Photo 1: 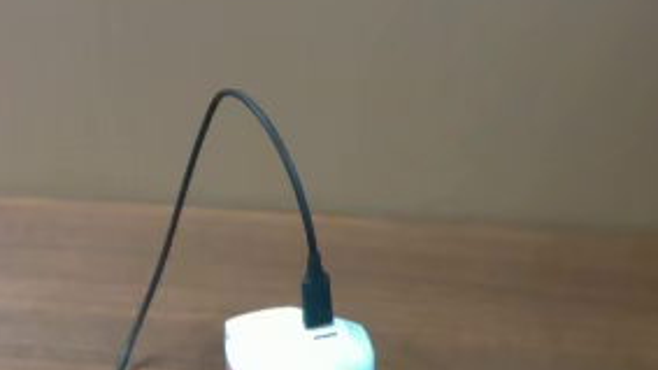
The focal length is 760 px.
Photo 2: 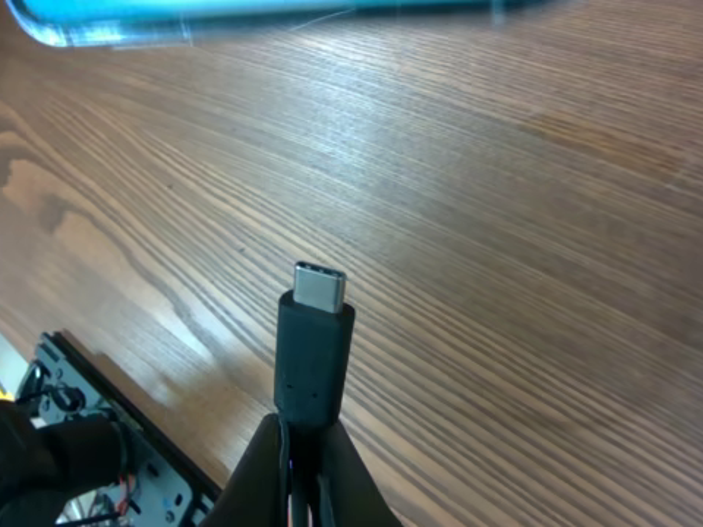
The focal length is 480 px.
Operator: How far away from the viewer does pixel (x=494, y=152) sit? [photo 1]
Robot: 24.7 inches
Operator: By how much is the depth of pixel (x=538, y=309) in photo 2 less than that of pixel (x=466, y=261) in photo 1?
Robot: 10.6 inches
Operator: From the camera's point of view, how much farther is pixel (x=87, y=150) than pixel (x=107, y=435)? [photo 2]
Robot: 3.9 inches
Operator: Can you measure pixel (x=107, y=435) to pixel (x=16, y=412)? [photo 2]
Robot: 3.1 inches
